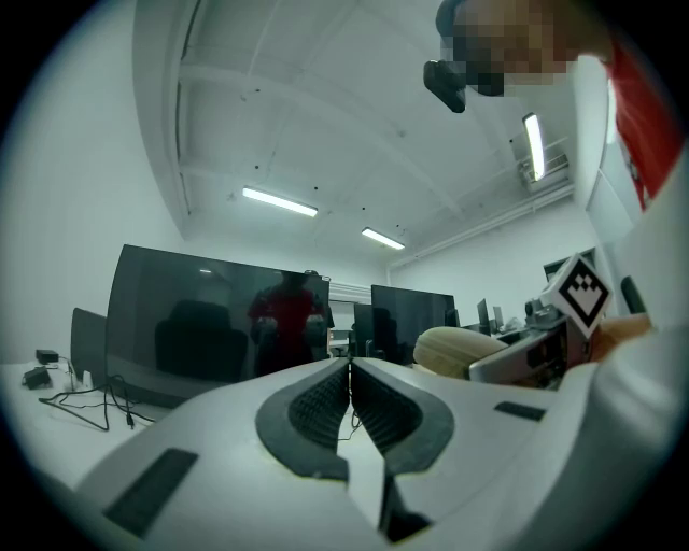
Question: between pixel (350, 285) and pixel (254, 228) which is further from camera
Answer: Pixel (350, 285) is the farther one.

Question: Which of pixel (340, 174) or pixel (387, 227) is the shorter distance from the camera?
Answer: Going with pixel (340, 174).

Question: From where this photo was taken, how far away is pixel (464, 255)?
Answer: Somewhere near 2.98 meters.

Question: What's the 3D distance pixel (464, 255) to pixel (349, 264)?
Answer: Around 2.68 meters, point to point.

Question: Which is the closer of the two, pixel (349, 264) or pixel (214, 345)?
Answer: Looks like pixel (214, 345).

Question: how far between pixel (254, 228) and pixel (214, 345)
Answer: Roughly 3.49 meters in a straight line.

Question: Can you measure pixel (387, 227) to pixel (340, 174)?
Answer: I'd say 1.67 meters.

